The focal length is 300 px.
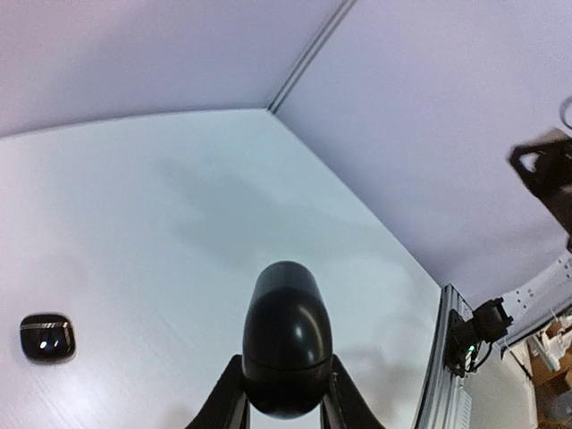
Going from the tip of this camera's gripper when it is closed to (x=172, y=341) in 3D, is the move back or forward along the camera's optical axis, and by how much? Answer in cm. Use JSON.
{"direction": "forward", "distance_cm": 19.2}

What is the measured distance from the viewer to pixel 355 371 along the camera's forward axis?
389 mm

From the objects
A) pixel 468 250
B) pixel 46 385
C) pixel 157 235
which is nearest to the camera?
pixel 46 385

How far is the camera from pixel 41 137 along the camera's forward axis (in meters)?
0.34

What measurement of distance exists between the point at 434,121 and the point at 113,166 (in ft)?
2.30

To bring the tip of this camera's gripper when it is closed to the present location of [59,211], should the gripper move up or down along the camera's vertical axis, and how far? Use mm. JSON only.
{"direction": "up", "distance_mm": 50}

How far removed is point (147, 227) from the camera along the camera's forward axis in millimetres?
363

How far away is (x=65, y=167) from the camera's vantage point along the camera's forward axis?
33.6 centimetres

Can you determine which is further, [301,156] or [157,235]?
[301,156]

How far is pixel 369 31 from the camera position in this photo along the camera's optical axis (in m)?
0.68

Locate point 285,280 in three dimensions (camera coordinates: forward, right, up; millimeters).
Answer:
(86, 1, -20)

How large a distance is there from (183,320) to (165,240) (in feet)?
0.35

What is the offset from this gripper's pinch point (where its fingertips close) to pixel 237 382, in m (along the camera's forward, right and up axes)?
(-0.018, -0.013, 0.005)

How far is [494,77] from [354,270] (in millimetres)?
570

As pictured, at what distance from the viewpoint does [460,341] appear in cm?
55.5

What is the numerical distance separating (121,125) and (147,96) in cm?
7.9

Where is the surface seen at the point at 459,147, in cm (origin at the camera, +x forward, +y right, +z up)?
(66.1, 43.8, 15.3)

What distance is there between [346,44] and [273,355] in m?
0.83

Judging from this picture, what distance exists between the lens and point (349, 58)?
28.95 inches

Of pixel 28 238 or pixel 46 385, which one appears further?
pixel 28 238

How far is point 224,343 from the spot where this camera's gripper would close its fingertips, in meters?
0.26

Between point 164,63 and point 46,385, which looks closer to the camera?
point 46,385

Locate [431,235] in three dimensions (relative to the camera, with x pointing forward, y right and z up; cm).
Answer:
(76.2, 40.2, -7.1)

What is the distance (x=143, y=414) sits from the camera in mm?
216

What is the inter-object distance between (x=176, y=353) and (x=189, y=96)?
1.642 feet

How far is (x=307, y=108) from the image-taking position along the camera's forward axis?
0.84 m

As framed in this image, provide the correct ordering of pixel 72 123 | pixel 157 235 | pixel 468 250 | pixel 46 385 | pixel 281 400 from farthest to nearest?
pixel 468 250, pixel 72 123, pixel 157 235, pixel 46 385, pixel 281 400
